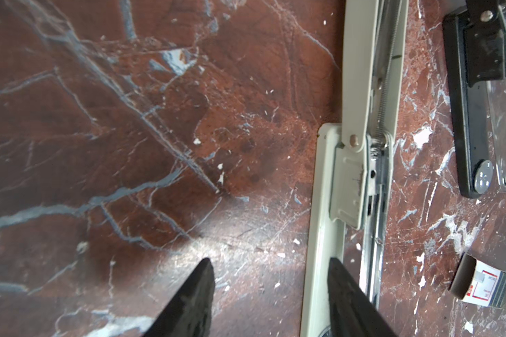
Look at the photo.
how far r the fingers from the beige stapler at (346, 178)
Give it in meters. A rough figure will do. Just the number.
Answer:
0.06
